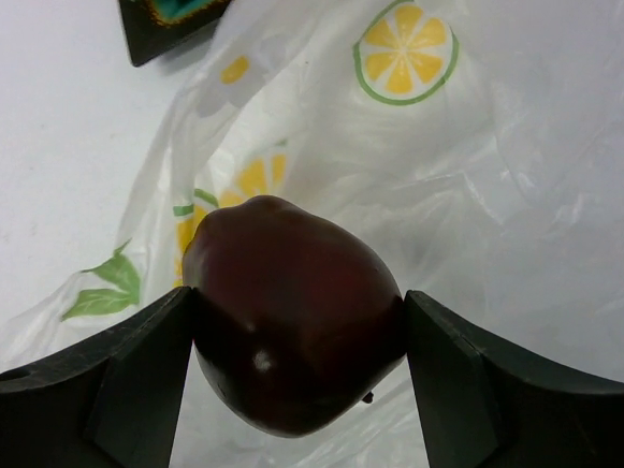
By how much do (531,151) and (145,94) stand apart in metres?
0.281

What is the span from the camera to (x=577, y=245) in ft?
0.761

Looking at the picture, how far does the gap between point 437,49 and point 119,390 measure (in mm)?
253

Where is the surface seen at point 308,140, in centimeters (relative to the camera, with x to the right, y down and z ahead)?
(-0.2, -6.3, 28.4)

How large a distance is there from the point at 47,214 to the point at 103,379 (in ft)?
1.161

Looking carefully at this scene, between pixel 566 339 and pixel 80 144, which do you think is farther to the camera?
pixel 80 144

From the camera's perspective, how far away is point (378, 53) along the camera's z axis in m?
0.269

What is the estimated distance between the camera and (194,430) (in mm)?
305

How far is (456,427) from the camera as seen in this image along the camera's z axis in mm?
97

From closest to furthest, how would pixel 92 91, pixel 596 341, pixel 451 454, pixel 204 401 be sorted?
pixel 451 454 → pixel 596 341 → pixel 204 401 → pixel 92 91

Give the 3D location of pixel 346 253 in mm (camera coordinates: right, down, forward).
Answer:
(11, 7, 140)

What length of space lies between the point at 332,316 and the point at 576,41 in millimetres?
221

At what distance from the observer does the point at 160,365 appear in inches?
4.31

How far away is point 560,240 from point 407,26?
156 millimetres

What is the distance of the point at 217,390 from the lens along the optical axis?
0.138 meters

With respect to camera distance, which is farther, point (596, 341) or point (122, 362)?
point (596, 341)

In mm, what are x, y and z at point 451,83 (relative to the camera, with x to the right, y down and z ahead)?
(84, -90, 256)

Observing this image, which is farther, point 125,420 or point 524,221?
point 524,221

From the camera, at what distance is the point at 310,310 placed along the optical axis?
0.123 meters

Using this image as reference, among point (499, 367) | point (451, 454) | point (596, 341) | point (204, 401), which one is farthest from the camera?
point (204, 401)

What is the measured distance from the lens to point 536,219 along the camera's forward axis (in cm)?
23.9

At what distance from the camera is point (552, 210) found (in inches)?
9.32

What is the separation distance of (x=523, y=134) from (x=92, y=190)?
0.324m
